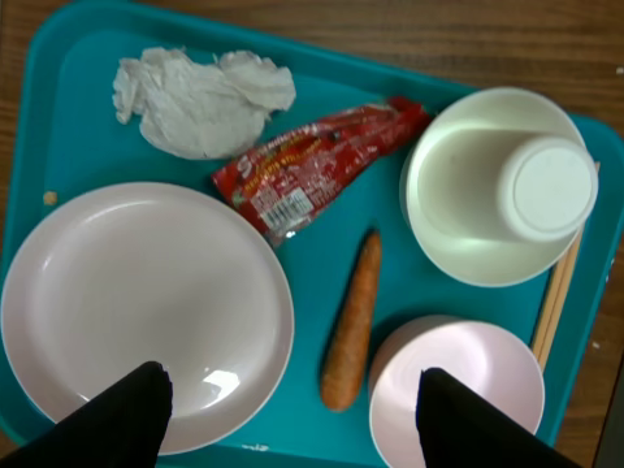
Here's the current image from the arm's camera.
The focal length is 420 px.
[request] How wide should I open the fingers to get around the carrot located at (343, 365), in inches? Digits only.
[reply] 0.9
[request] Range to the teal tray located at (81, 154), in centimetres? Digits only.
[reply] 27.1
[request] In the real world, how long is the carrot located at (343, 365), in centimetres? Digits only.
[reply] 12.3
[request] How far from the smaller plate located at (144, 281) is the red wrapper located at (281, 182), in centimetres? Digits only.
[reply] 11.5
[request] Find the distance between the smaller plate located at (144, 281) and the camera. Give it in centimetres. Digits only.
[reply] 28.5
